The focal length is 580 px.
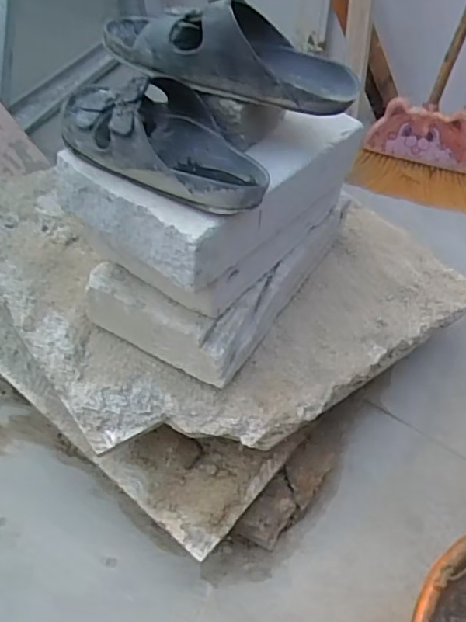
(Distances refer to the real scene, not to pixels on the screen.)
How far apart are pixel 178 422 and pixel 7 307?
0.932 feet

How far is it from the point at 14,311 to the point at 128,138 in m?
0.342

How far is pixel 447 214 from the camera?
46.85 inches

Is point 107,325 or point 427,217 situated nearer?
point 107,325

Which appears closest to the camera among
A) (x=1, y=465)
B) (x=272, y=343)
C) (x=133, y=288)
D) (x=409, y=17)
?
(x=133, y=288)

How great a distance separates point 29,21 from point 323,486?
1153 millimetres

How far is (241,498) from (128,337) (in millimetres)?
243

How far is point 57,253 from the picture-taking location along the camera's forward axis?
82.5 cm

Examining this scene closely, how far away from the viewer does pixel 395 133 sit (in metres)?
1.165

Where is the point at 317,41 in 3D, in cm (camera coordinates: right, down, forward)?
(20.6, -65.8, 138.3)

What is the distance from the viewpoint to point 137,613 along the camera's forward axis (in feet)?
2.373

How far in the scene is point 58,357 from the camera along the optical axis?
0.709m

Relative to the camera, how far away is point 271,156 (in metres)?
0.626

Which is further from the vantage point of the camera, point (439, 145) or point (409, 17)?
point (409, 17)

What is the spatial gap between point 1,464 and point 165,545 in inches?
10.10

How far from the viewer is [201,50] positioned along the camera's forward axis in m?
0.535

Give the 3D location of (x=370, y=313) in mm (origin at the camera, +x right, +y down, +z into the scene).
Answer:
(188, 3, 787)

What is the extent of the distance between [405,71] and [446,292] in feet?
3.102

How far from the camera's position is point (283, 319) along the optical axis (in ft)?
2.518

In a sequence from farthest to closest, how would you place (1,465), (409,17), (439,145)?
(409,17), (439,145), (1,465)

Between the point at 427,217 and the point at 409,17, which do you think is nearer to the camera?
the point at 427,217

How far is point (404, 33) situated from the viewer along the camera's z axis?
1387 mm

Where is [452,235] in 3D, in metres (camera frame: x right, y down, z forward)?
(0.443, -0.152, 1.151)
